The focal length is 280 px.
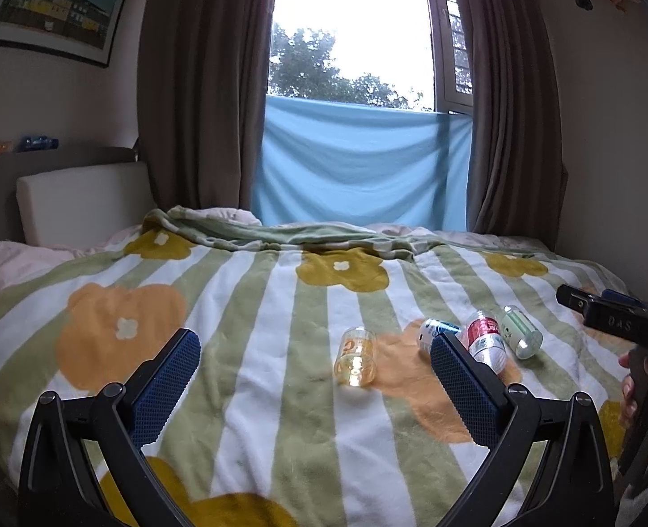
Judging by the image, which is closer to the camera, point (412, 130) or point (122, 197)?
point (122, 197)

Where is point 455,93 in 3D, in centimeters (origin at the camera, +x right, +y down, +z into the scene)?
(68.6, -86.7, 110.4)

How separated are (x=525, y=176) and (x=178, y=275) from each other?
150.9 centimetres

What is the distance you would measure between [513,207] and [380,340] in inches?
44.38

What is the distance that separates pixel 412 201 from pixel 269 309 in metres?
1.010

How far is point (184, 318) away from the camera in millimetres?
467

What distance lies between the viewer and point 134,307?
418mm

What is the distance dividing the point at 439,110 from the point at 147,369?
58.69 inches

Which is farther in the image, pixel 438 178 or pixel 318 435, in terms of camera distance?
pixel 438 178

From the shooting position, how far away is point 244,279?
0.625m

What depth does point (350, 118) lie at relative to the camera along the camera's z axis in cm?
115.8

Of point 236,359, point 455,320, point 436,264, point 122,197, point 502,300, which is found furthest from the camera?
point 122,197

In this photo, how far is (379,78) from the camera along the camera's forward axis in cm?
111.8

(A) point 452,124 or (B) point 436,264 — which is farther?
(A) point 452,124

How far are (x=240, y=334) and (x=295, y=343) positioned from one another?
101 mm

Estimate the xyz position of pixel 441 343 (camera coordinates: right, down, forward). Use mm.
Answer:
(50, 34, 107)

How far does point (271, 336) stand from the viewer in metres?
0.467

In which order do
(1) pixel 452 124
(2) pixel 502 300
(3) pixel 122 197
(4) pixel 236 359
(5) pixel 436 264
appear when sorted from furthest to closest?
(1) pixel 452 124
(3) pixel 122 197
(5) pixel 436 264
(2) pixel 502 300
(4) pixel 236 359

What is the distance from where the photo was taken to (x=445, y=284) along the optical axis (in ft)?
2.188

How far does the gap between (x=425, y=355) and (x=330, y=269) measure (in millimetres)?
359

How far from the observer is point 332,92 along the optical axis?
3.739ft

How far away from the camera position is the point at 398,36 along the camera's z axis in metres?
1.028

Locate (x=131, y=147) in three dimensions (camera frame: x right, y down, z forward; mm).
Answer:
(-878, -523, 949)
